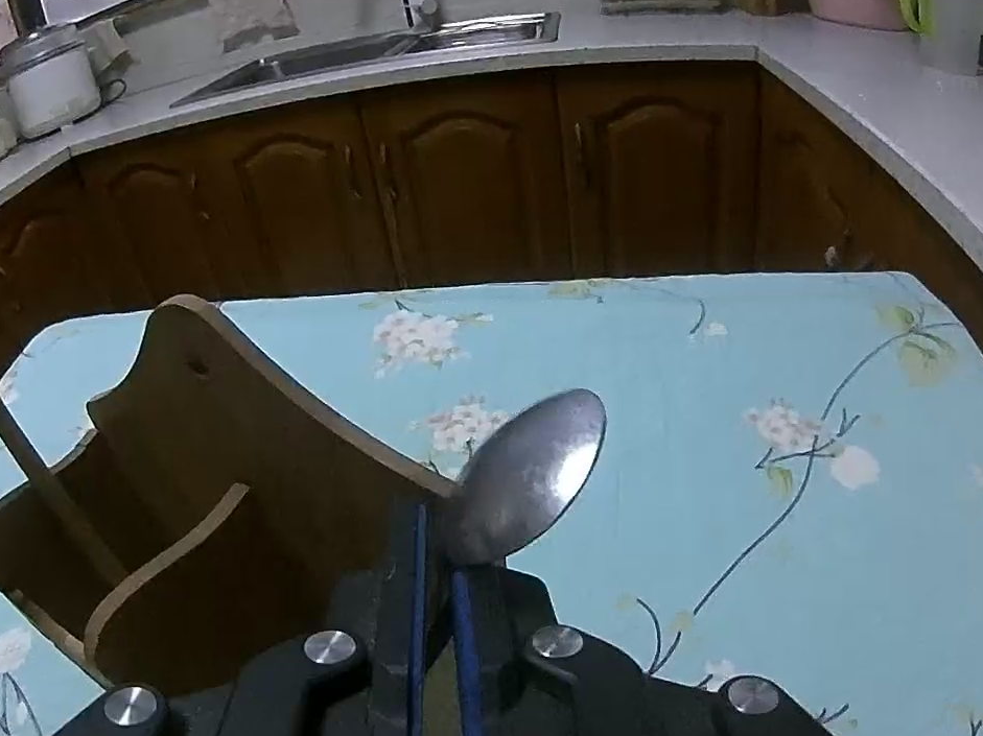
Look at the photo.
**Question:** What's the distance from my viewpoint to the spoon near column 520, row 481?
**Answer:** Approx. 4.0 in

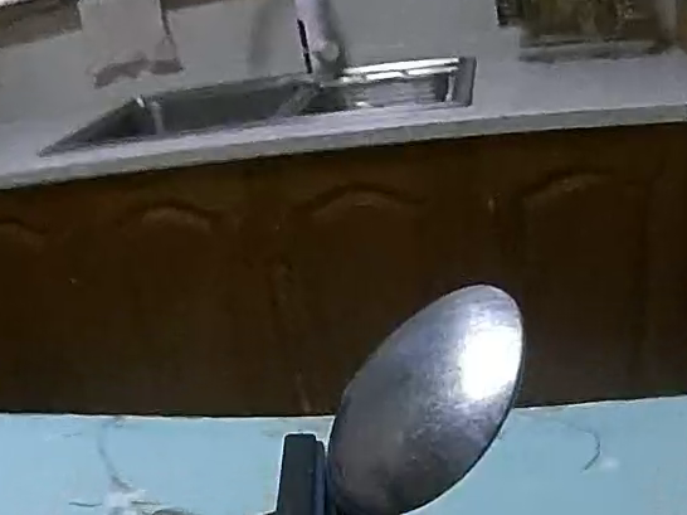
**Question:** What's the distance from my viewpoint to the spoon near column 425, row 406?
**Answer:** Approx. 3.9 in

